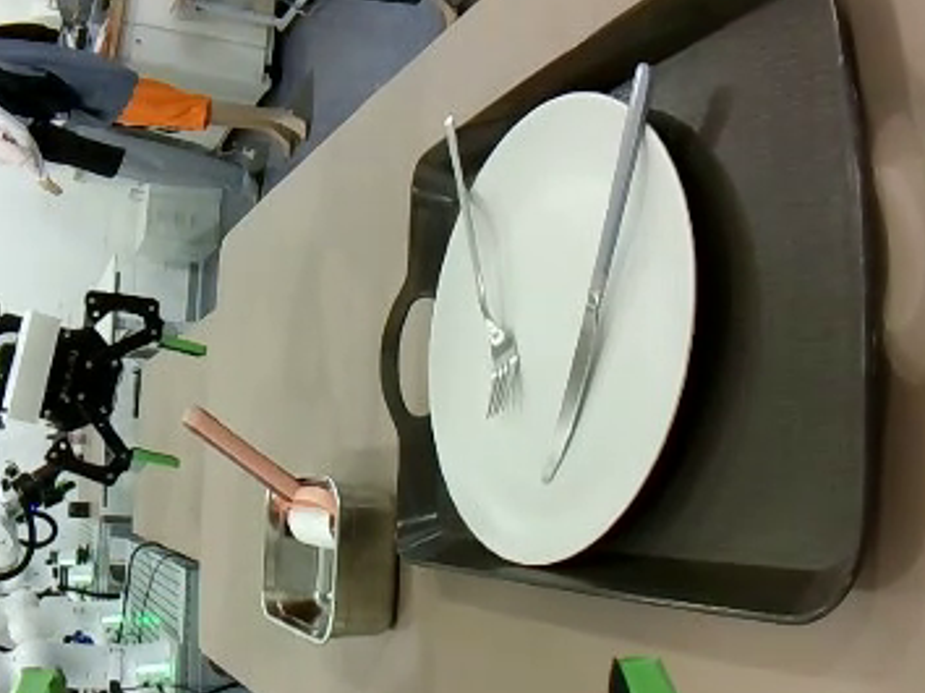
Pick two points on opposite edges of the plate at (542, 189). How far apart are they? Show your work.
True size ≈ 25.6 cm
Edge pixels: (528, 564), (595, 95)
Size in the image = √((595 - 528)² + (564 - 95)²) = 474 px
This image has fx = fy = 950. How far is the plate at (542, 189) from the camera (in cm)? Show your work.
Distance from the camera = focal length · true size / size in the image = 950 · 25.6 / 474 = 51.3 cm
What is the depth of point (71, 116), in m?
3.97
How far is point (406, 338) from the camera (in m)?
0.72
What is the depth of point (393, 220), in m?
0.78
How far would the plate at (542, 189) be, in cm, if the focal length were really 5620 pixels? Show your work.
Distance from the camera = focal length · true size / size in the image = 5620 · 25.6 / 474 = 303.5 cm
